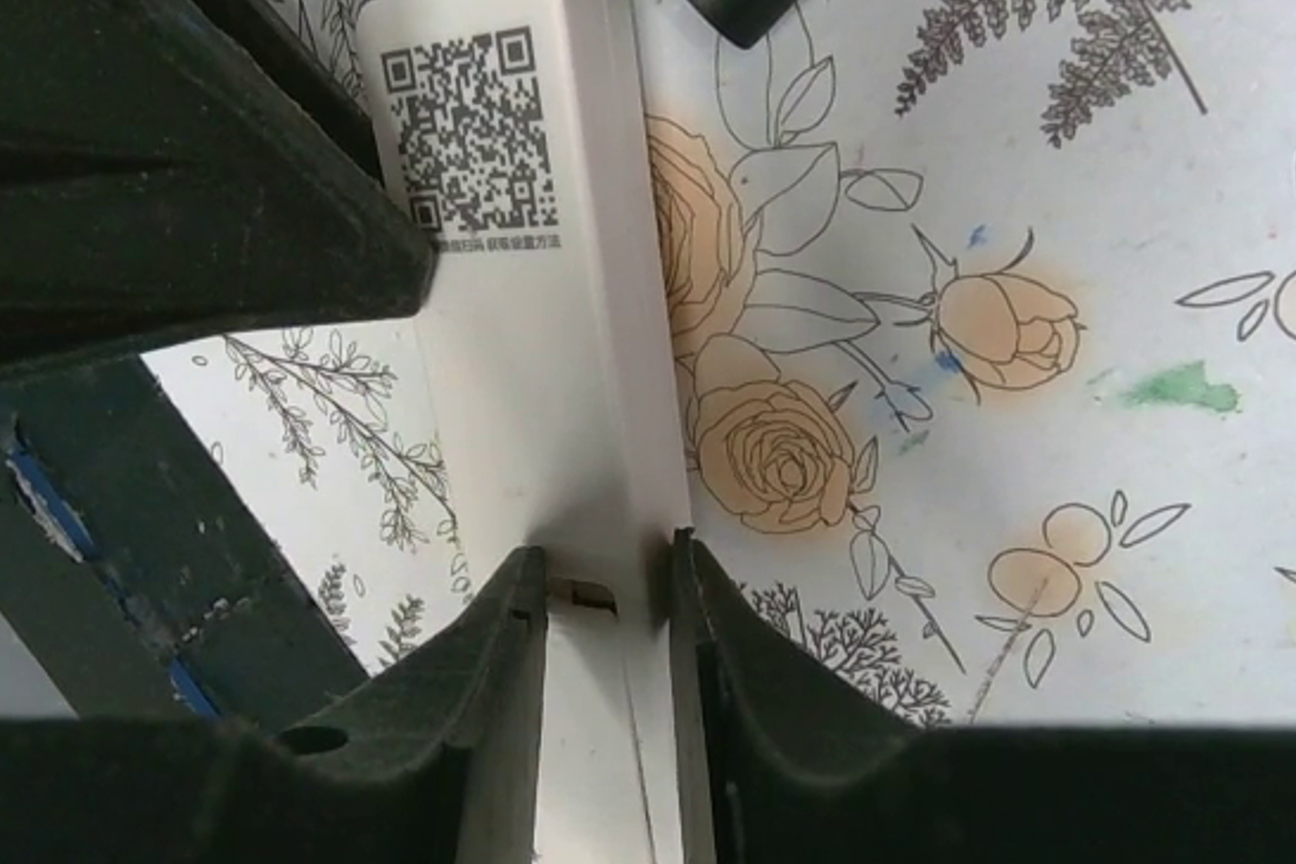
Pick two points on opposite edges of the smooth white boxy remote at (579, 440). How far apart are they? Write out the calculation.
True size ≈ 3.7 cm
Edge pixels: (446, 461), (679, 426)
Size in the image = √((679 − 446)² + (461 − 426)²) = 236 px
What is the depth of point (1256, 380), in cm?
11.6
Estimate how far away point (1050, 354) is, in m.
0.12
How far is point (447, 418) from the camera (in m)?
0.15
